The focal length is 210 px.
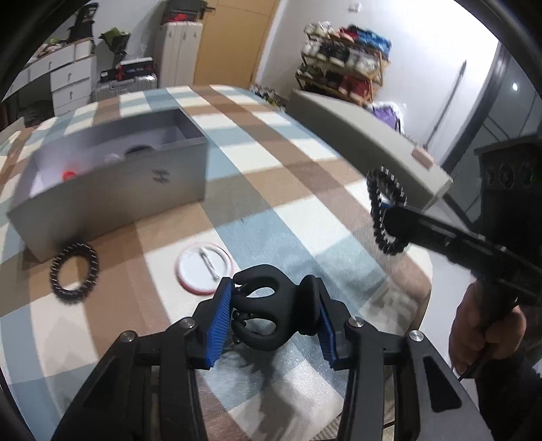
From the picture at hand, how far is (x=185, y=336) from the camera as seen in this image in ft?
0.218

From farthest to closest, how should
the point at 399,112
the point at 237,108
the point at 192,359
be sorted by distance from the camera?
the point at 399,112, the point at 237,108, the point at 192,359

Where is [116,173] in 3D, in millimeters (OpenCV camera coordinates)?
(-107, -40, 110)

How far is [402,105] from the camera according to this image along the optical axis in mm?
1027

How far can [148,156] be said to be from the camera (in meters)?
0.121

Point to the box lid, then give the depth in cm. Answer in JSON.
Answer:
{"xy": [366, 139], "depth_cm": 34.8}

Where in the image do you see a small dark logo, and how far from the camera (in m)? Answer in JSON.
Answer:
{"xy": [160, 176], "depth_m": 0.139}

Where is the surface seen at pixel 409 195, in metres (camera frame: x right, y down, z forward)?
(0.248, -0.065, 0.309)

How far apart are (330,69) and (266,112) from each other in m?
1.324

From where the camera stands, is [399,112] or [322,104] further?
[399,112]

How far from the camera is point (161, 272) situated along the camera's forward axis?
13.6cm

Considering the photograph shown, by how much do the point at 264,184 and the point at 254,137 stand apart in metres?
0.122

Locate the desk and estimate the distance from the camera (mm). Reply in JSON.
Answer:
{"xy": [271, 176], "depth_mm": 245}

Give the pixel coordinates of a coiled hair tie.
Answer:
(75,271)

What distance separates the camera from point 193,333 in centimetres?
7.0

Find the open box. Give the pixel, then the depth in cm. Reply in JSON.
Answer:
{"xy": [112, 190], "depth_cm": 11.7}

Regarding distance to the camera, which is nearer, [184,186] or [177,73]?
[184,186]

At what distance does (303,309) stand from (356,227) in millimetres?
161

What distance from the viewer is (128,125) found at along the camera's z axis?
0.159 meters

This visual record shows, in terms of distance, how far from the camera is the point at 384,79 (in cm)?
102.6

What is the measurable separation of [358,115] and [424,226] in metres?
0.519

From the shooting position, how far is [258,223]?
0.627 feet

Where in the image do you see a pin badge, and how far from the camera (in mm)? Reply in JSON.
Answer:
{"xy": [204, 266], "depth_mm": 149}
